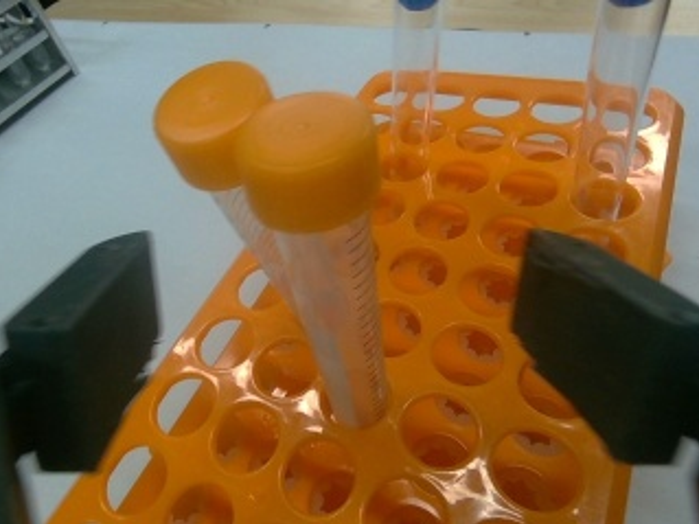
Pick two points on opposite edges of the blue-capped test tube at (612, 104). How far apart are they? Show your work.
Physical size ≈ 1.5 cm
Edge pixels: (585, 98), (643, 111)
Size in pixels = sqrt((643 - 585)^2 + (111 - 98)^2) = 59 px
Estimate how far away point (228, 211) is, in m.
0.097
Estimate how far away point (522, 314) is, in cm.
9.1
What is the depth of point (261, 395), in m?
0.133
